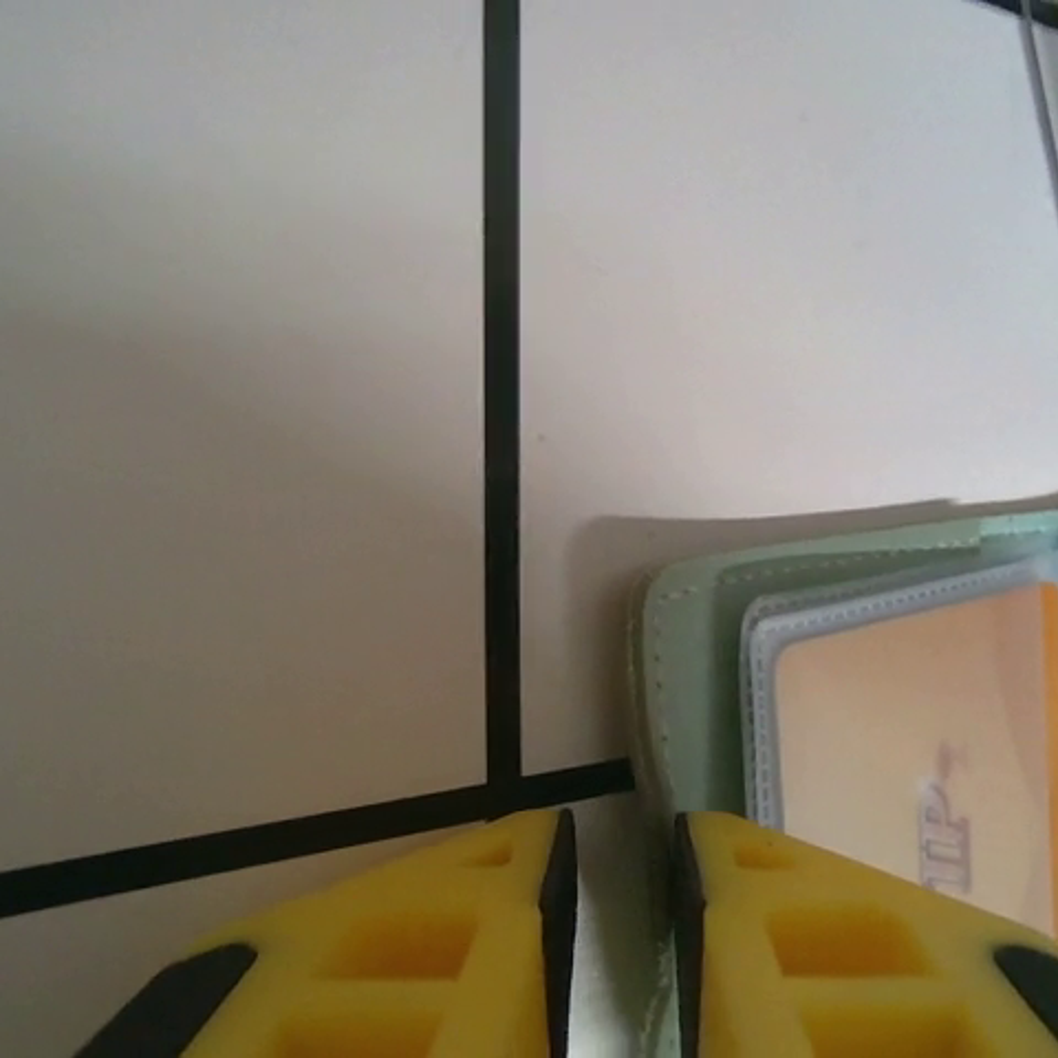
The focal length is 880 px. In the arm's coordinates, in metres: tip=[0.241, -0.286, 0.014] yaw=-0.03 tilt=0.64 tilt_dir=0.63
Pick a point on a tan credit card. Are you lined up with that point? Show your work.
Tan credit card: at (922, 721)
Going straight down, the gripper lands at: (596, 830)
Offset right in the image ≈ 0.049 m
Offset up in the image ≈ 0.006 m
Image right, in the arm's axes = (cos(yaw), sin(yaw)) = (cos(-0.03), sin(-0.03)) = (1.000, -0.030)
Image up, in the arm's axes = (-sin(yaw), cos(yaw)) = (0.030, 1.000)
Move = offset right × image right + offset up × image up = 0.049 × (1.000, -0.030) + 0.006 × (0.030, 1.000) = (0.049, 0.005) m
Goal = tip + move = (0.241, -0.286) + (0.049, 0.005) = (0.290, -0.281) m
Distance to move = √(0.049² + 0.005²) = 0.049 m
Lined up (within 0.02 m)? 0.049 ≥ 0.02, so no
